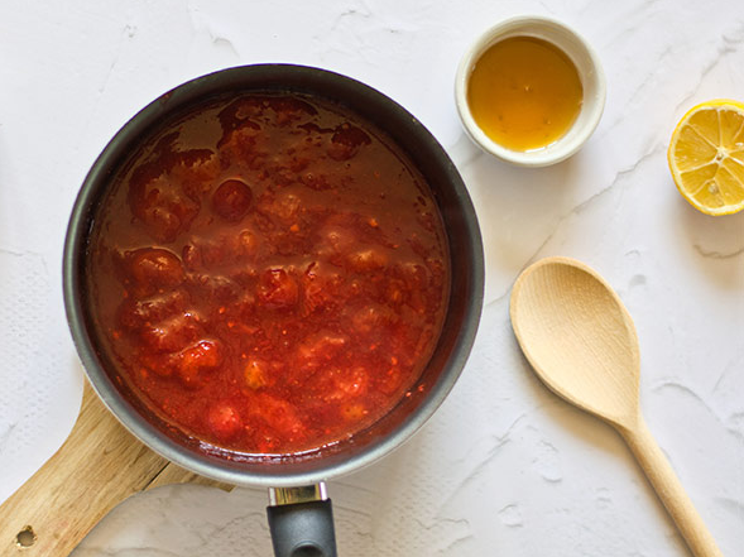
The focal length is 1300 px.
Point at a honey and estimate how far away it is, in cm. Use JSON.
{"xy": [524, 92], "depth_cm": 68.3}
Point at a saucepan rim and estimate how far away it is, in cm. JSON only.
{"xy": [81, 318], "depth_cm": 60.4}
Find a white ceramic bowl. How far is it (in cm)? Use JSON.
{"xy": [582, 70], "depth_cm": 67.9}
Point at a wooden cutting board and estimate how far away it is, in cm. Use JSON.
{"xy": [73, 494], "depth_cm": 66.7}
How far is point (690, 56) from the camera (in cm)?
70.3
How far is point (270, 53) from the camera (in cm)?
69.0
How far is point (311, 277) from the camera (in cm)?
63.0
